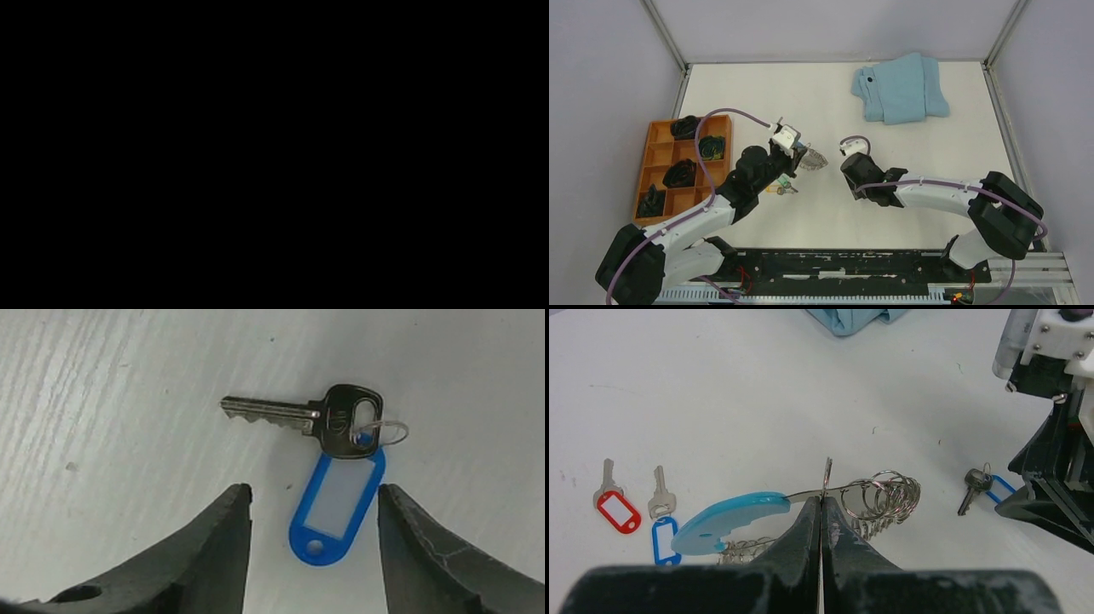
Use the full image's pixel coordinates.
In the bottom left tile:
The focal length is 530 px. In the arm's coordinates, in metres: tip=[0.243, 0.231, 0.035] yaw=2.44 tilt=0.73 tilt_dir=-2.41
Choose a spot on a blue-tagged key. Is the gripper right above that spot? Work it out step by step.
Blue-tagged key: at (319, 410)
Going straight down, the gripper lands at: (305, 471)
Error right in the picture ~ 0.005 m
Error up in the picture ~ 0.021 m
Picture right, in the arm's axes = (cos(yaw), sin(yaw)) = (cos(2.44), sin(2.44)) = (-0.764, 0.645)
Picture up, in the arm's axes = (-sin(yaw), cos(yaw)) = (-0.645, -0.764)
Move = error right * picture right + error up * picture up = 0.005 * (-0.764, 0.645) + 0.021 * (-0.645, -0.764) = (-0.017, -0.013) m
Target = tip + move = (0.243, 0.231) + (-0.017, -0.013) = (0.226, 0.218) m
Length of the move = sqrt((-0.017)**2 + (-0.013)**2) = 0.021 m
Lined up (within 0.02 m)? 0.021 >= 0.02, so no
